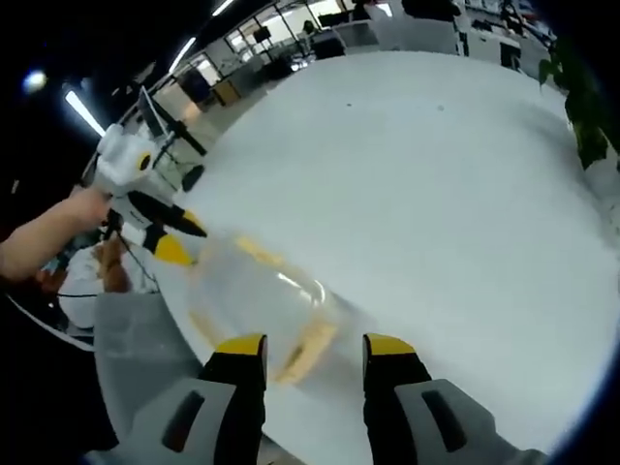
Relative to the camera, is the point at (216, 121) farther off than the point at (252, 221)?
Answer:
Yes
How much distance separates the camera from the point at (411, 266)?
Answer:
Approximately 203 mm.
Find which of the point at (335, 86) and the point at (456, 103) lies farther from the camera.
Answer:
The point at (335, 86) sits farther back.
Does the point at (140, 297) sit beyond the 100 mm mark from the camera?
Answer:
Yes
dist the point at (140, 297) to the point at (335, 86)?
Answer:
I'd say 776 mm.
